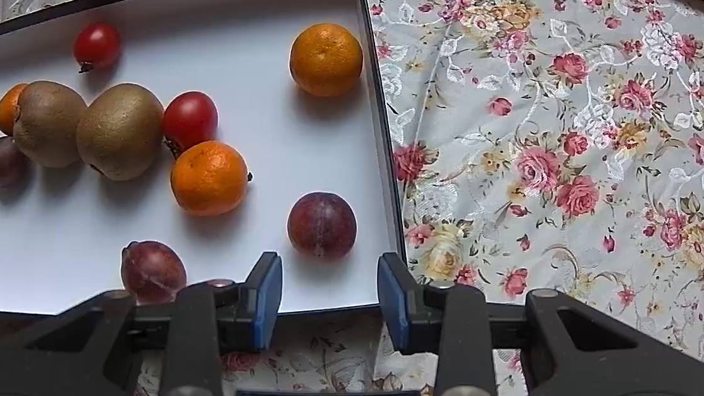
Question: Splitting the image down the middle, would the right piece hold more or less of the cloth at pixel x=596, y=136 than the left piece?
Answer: more

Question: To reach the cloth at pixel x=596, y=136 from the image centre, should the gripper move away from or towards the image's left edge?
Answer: away from

